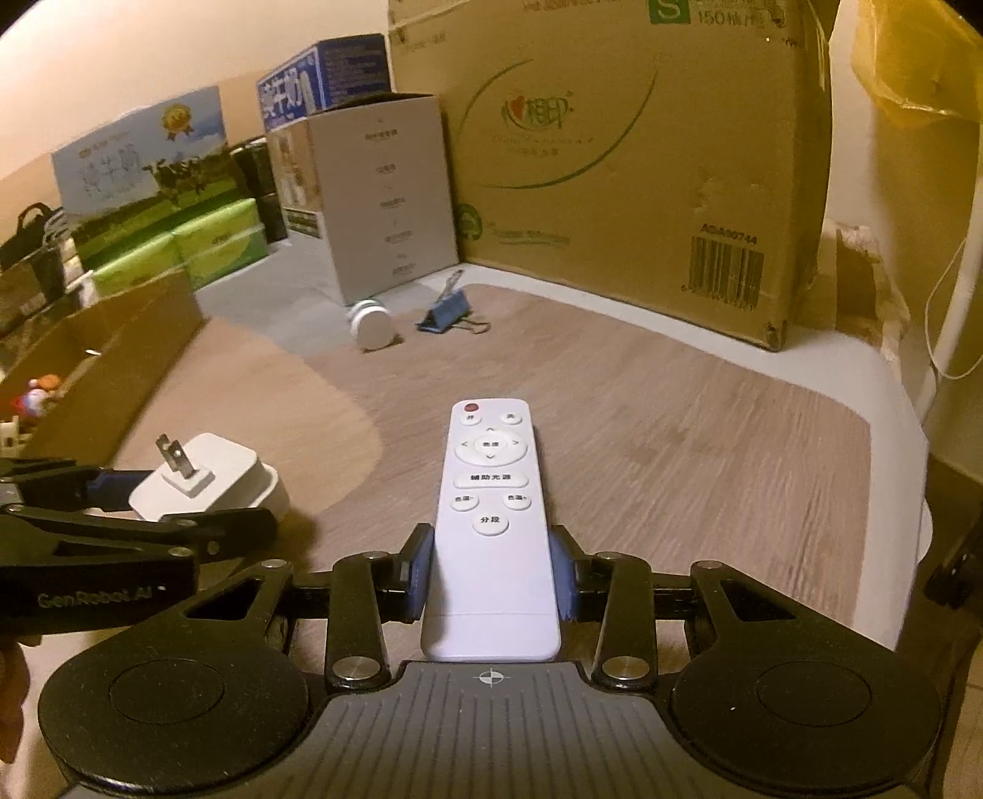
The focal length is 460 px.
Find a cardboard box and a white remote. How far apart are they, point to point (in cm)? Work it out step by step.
Cardboard box: pixel (643, 153), depth: about 26.4 cm
White remote: pixel (493, 595), depth: about 11.6 cm
Offset in the image plane: about 25.4 cm
Depth offset = 26.4 - 11.6 = 14.8 cm
Distance = sqrt(offset in the image plane^2 + depth offset^2) = sqrt(25.4^2 + 14.8^2) = 29.4 cm
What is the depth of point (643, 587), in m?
0.08
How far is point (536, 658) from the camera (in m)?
0.10
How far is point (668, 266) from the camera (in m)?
0.30
